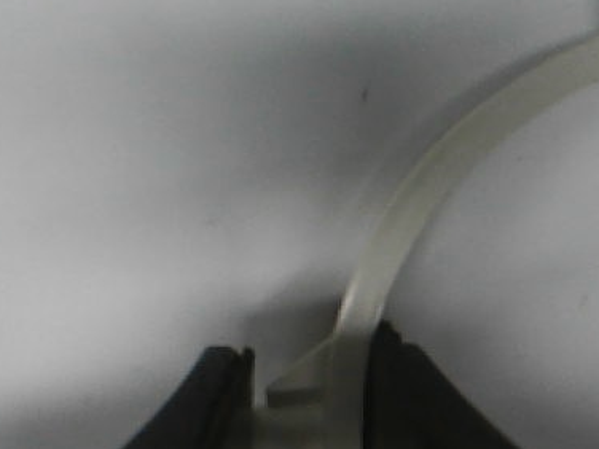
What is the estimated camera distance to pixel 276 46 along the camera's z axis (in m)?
0.14

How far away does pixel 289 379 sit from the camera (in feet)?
0.43

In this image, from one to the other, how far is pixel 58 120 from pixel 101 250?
2.4cm

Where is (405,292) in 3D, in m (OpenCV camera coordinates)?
(0.019, 0.012, 0.140)

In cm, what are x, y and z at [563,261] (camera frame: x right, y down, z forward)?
(4.7, 0.7, 14.0)

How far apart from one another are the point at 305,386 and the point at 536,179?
0.06 meters

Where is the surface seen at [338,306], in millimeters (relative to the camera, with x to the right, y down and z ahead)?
(7, 15, 140)

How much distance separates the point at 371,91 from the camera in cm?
13.6

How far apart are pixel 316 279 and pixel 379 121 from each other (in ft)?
0.10

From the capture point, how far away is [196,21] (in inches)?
5.28

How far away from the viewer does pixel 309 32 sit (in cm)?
13.5

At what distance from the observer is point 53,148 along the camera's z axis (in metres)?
0.14

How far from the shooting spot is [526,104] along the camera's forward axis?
12.6 cm

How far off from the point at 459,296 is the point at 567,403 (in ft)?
0.09

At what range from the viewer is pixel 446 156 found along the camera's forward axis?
0.13 m

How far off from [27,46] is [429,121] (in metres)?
0.07

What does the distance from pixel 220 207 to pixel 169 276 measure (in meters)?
0.01

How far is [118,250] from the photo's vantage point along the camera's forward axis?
137 millimetres
